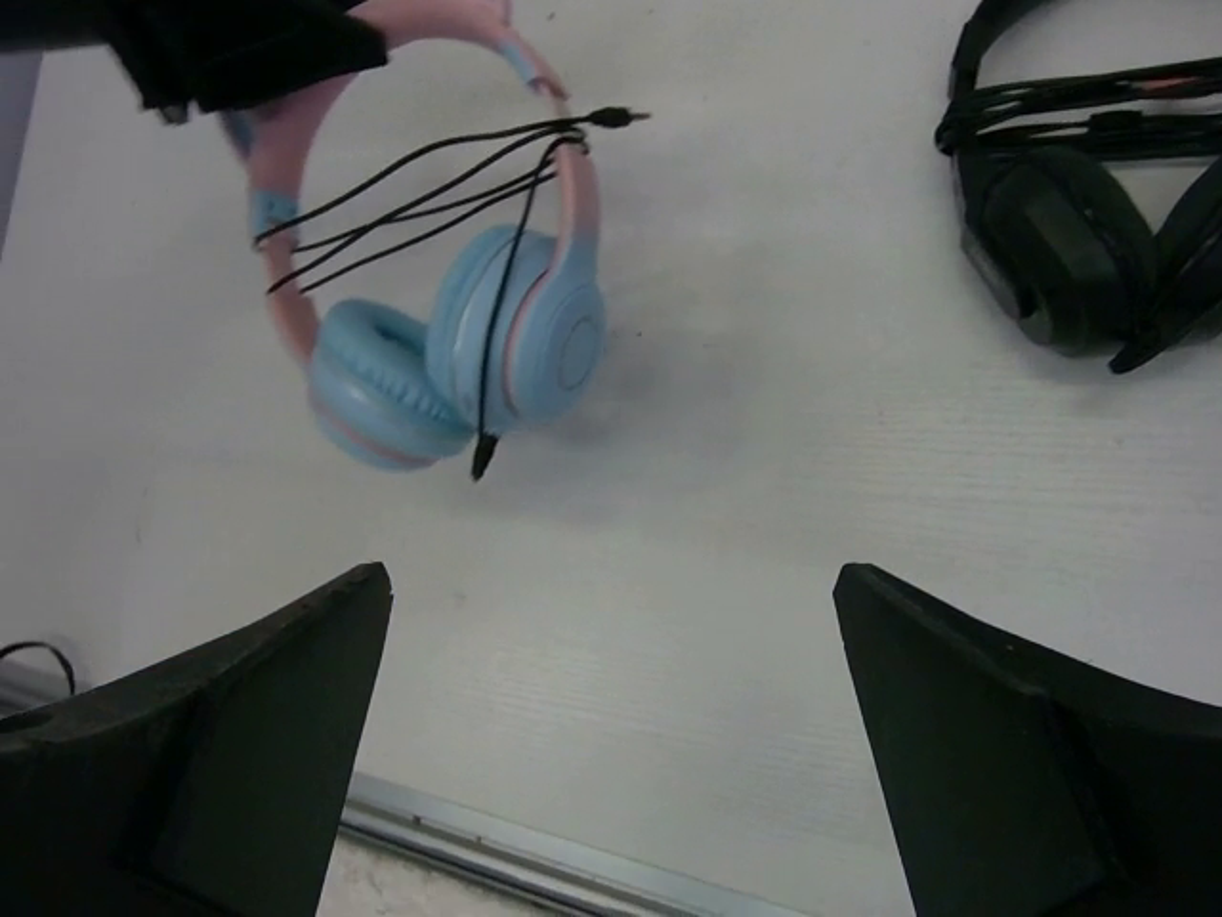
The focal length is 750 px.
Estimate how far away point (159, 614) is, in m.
0.548
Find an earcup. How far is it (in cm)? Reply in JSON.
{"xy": [379, 409], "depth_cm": 31.2}
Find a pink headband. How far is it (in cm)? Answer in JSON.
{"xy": [281, 128], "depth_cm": 35.5}
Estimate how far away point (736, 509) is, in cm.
39.2
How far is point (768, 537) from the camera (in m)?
0.383
